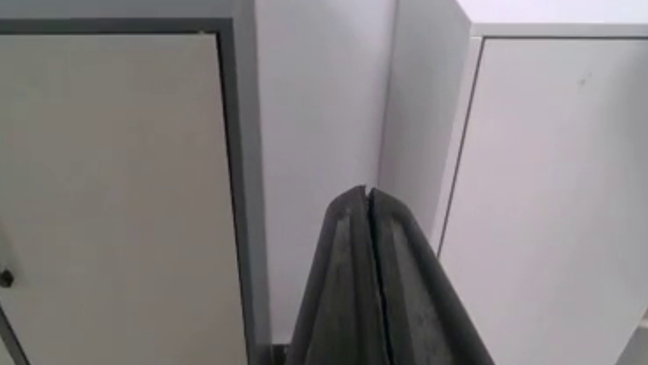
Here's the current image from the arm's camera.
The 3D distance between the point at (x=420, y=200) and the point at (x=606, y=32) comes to 19 centimetres.
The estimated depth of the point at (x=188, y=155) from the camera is 41 centimetres.
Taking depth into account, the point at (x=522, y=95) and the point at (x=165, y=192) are 27 centimetres apart.
